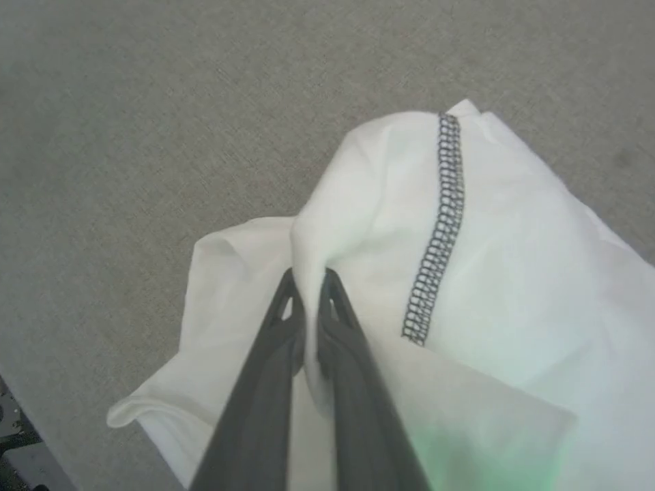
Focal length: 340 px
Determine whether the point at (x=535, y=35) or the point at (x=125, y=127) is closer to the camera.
the point at (x=125, y=127)
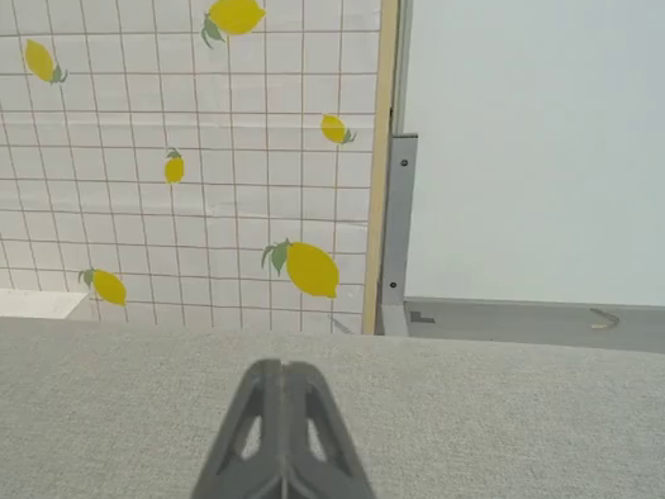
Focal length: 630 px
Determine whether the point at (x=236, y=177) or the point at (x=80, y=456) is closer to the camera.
the point at (x=80, y=456)
